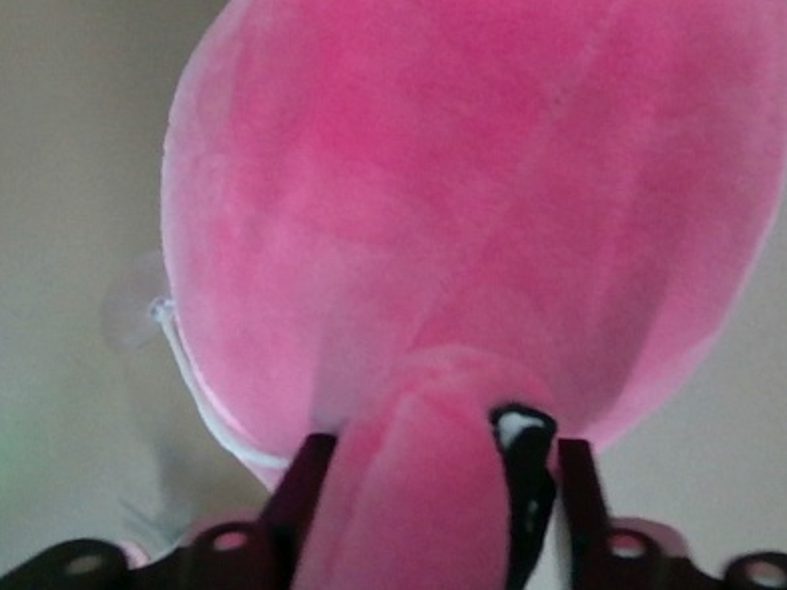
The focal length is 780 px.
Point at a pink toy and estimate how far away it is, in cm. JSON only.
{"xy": [480, 131], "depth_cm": 14.3}
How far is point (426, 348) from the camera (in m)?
0.137
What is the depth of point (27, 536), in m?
0.599
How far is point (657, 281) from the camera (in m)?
0.152
